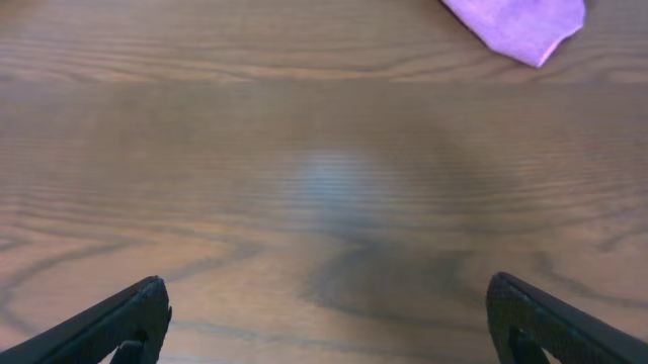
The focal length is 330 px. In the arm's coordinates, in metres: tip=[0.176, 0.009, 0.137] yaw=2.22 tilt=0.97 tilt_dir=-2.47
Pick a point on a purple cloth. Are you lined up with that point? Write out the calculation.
Purple cloth: pixel (522, 26)
Going straight down, the gripper lands at: (327, 345)
Gap right in the image ≈ 0.200 m
Gap up in the image ≈ 0.287 m
Image right, in the arm's axes = (cos(yaw), sin(yaw)) = (cos(2.22), sin(2.22)) = (-0.605, 0.797)
Image up, in the arm's axes = (-sin(yaw), cos(yaw)) = (-0.797, -0.605)
Move = gap right · image right + gap up · image up = 0.200 · (-0.605, 0.797) + 0.287 · (-0.797, -0.605) = (-0.350, -0.014) m
Target = tip + move = (0.176, 0.009) + (-0.350, -0.014) = (-0.174, -0.005) m
Distance to move = √((-0.350)² + (-0.014)²) = 0.350 m
Lined up (within 0.02 m)? 0.350 ≥ 0.02, so no
